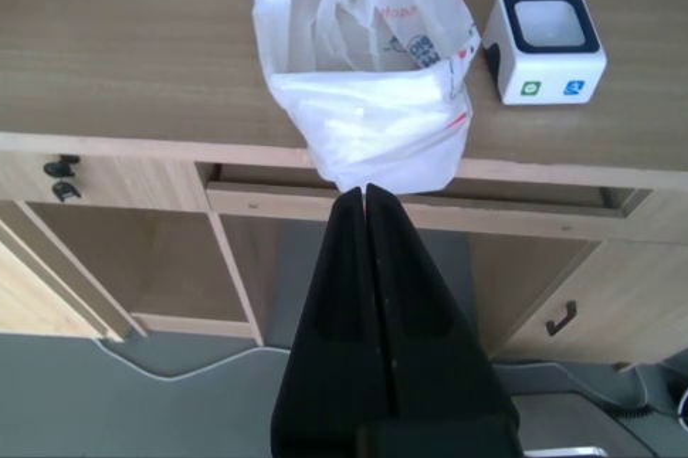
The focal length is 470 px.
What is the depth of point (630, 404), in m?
0.936
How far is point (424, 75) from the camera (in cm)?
34.2
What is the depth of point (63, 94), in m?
0.479
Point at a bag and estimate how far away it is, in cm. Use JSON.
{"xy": [366, 31], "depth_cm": 52.6}
